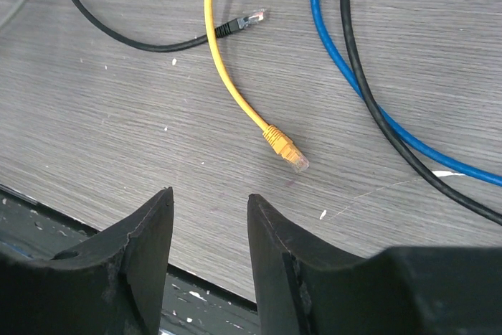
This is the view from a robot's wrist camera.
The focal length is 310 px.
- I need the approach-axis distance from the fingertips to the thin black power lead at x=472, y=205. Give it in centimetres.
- ~3cm
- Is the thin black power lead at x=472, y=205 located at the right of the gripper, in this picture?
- Yep
